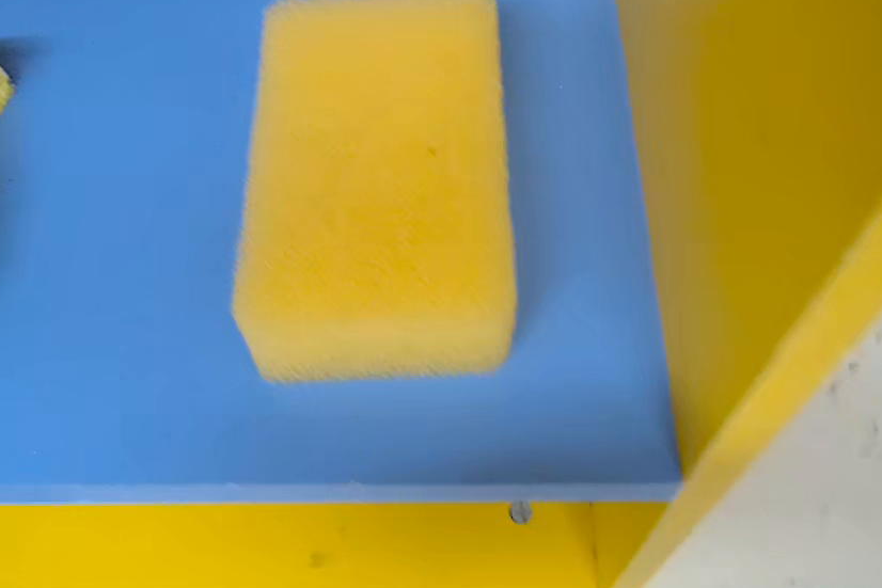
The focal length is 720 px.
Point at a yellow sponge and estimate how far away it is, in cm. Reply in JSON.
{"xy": [374, 269], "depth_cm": 17.5}
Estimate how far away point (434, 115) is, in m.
0.194
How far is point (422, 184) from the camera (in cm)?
18.4
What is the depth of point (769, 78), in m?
0.122
